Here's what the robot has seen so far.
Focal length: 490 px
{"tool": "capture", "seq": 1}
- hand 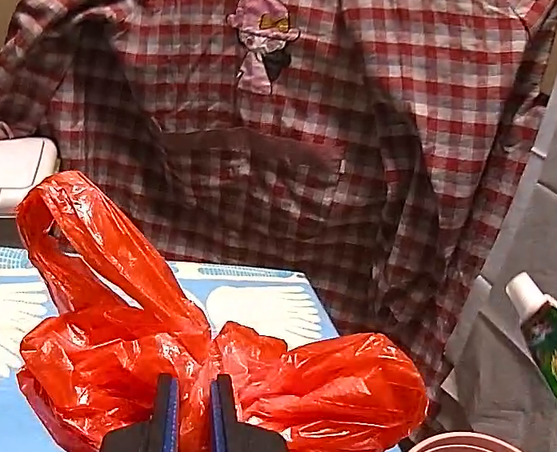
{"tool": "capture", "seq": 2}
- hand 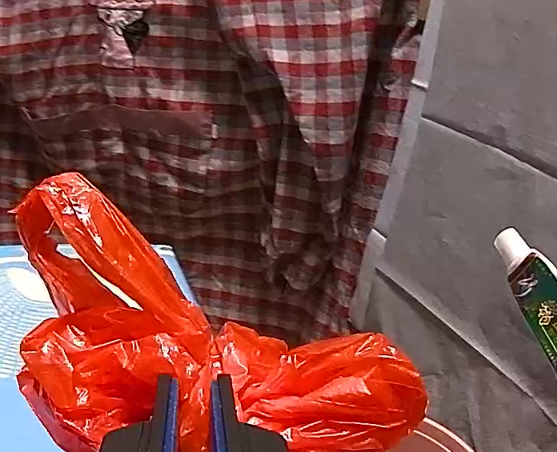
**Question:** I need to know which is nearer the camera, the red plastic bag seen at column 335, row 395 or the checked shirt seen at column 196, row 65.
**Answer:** red plastic bag

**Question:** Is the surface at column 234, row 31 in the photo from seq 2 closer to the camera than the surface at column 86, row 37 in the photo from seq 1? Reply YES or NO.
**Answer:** YES.

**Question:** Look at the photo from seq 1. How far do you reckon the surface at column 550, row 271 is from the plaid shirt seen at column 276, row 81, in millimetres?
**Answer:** 467

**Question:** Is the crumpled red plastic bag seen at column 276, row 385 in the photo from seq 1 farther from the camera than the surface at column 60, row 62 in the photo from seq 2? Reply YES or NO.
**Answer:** NO.

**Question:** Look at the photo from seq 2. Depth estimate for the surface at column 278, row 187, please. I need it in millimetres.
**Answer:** 644

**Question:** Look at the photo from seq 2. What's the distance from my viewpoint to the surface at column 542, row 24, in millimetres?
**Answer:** 379

